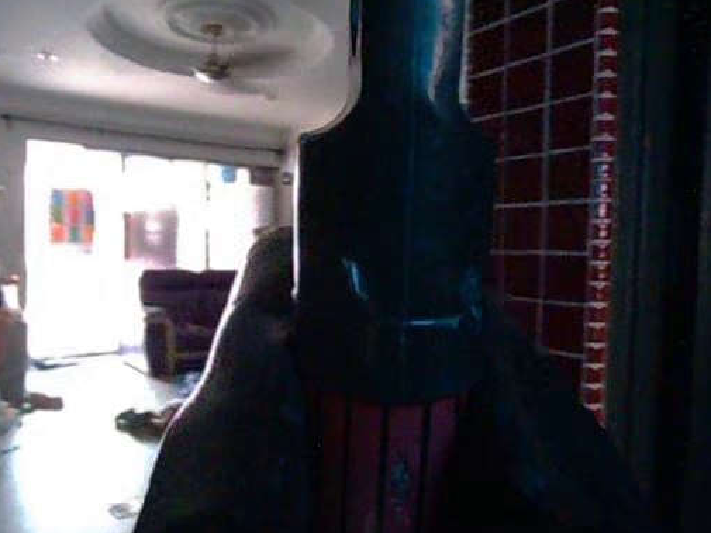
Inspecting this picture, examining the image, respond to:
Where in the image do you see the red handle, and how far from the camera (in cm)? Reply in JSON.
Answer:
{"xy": [386, 502], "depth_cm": 6.2}

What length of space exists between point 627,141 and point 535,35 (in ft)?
0.49

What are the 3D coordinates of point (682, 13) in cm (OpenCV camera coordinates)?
(34.0, -26.4, 62.0)

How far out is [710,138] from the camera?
612 millimetres

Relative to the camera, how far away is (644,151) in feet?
1.98

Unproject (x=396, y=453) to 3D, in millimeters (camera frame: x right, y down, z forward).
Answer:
(4, 20, 61)

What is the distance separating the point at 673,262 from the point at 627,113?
0.17 meters

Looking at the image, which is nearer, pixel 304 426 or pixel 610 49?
pixel 304 426

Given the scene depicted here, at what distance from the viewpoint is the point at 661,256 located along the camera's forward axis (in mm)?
625

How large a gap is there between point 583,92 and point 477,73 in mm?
142

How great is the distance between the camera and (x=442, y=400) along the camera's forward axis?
0.06m

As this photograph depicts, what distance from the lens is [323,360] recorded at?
0.201ft

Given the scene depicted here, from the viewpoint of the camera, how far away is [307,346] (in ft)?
0.20

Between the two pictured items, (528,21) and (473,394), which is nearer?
(473,394)

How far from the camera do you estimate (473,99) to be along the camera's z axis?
69.8 centimetres

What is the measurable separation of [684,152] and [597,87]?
12.6 centimetres

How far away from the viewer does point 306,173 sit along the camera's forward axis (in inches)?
2.43

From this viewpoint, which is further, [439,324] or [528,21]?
[528,21]
